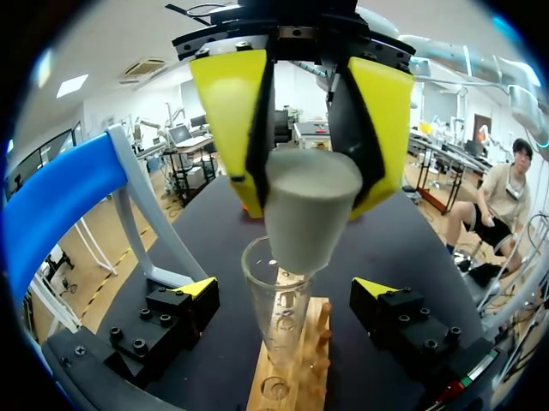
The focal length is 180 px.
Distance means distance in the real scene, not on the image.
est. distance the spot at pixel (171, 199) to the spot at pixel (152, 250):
239 cm
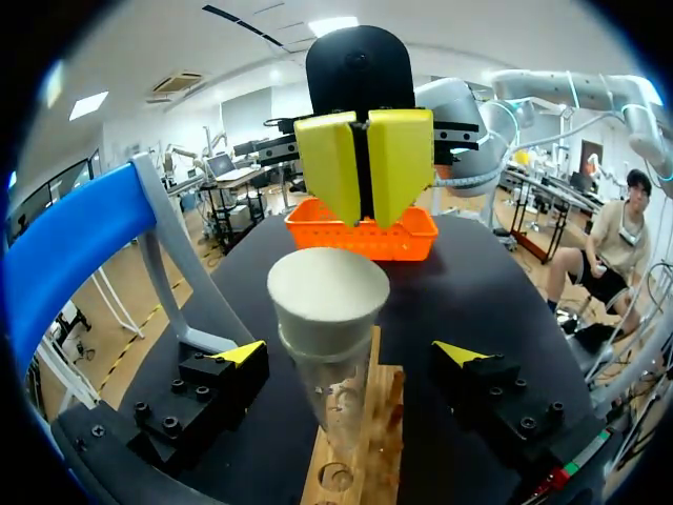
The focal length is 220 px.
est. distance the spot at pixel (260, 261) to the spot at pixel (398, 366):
36 cm
